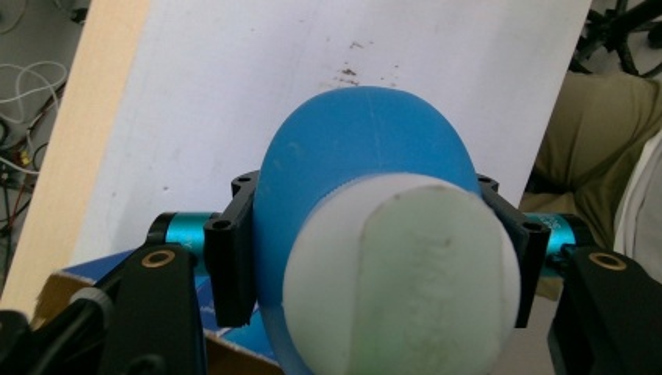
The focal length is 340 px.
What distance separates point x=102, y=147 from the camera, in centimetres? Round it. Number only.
44
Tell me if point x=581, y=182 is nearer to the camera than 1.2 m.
yep
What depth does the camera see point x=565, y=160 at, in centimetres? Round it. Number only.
53
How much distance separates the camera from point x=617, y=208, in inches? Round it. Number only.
19
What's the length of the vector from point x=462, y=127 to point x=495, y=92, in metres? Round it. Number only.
0.05
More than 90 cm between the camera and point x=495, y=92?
nope
